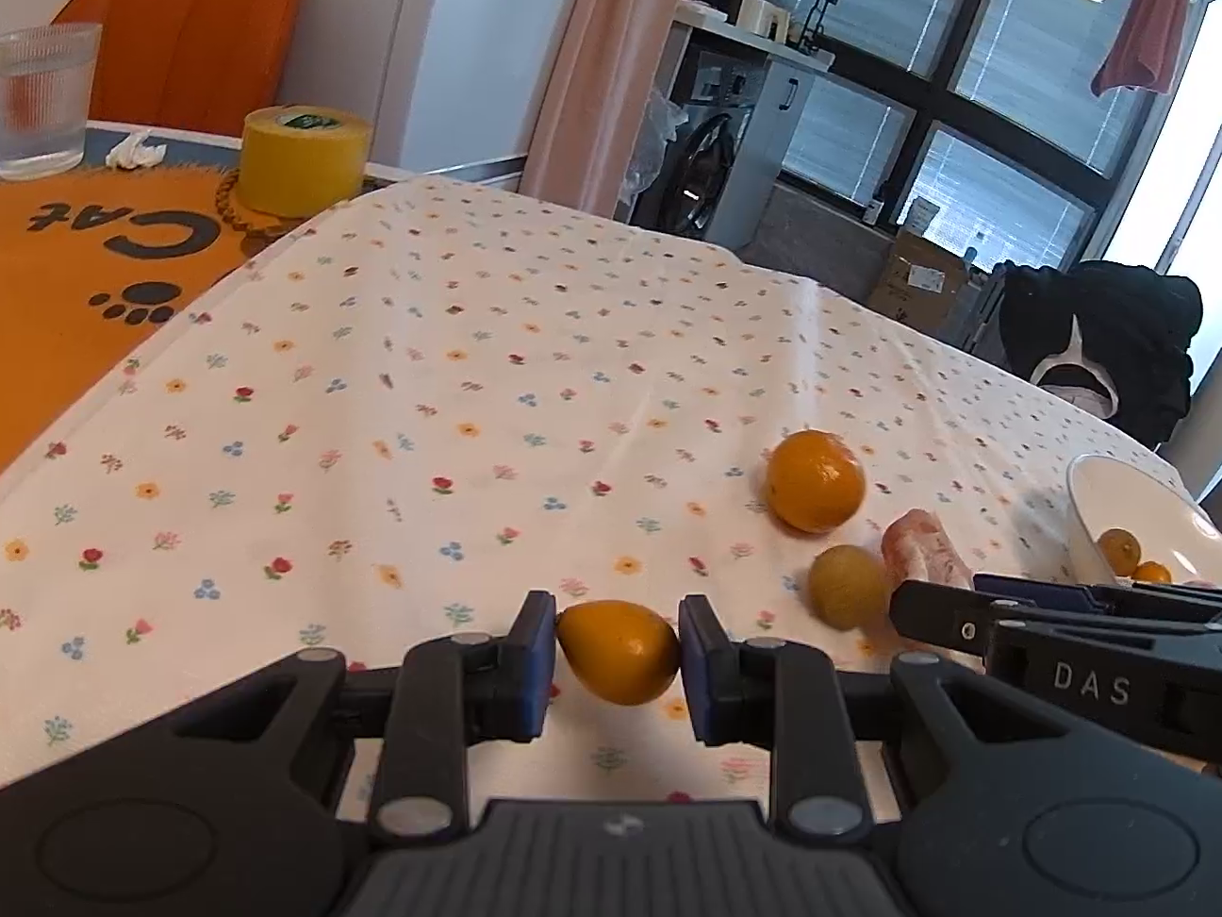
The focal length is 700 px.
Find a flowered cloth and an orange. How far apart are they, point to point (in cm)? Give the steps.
Flowered cloth: at (452, 399), depth ≈ 25.9 cm
Orange: at (814, 489), depth ≈ 24.7 cm
Offset across the image ≈ 13.7 cm
Depth offset = 25.9 - 24.7 = 1.2 cm
Total distance = sqrt(offset across the image^2 + depth offset^2) = sqrt(13.7^2 + 1.2^2) = 13.8 cm
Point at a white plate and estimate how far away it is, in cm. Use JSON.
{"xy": [1112, 492], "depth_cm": 32.6}
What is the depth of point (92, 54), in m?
0.314
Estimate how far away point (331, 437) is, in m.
0.206
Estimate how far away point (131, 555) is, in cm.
15.6
